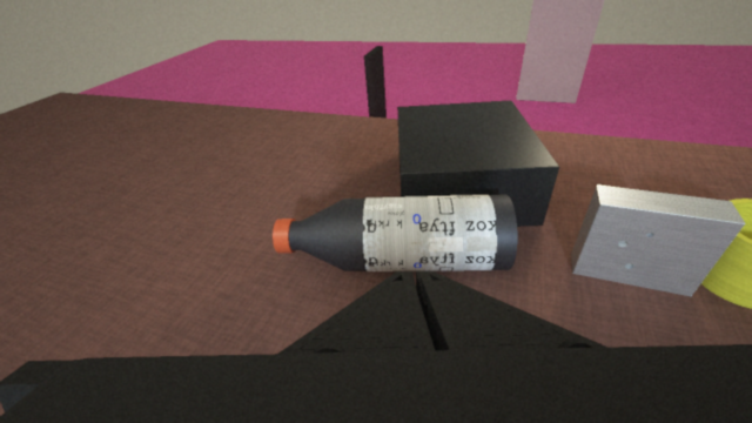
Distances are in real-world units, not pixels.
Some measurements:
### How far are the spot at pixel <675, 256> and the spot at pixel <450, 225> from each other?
0.160 metres

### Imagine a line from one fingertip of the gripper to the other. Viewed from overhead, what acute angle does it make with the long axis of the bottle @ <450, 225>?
4 degrees

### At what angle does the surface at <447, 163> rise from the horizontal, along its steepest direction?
0 degrees

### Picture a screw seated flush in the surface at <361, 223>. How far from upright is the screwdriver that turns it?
32 degrees

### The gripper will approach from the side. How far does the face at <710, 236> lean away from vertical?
0 degrees

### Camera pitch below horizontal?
38 degrees

